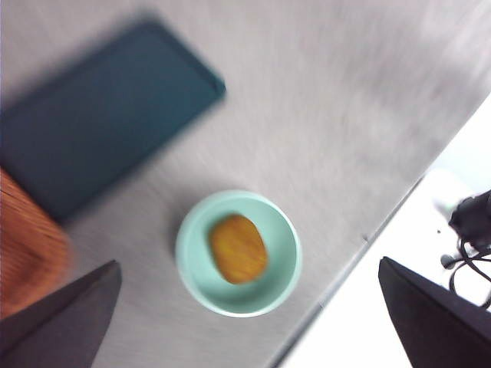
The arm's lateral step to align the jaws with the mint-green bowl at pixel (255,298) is 0.3 centimetres right.
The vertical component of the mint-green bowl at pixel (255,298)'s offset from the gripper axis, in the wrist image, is 16.2 centimetres down.
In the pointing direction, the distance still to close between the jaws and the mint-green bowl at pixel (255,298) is 18.6 centimetres.
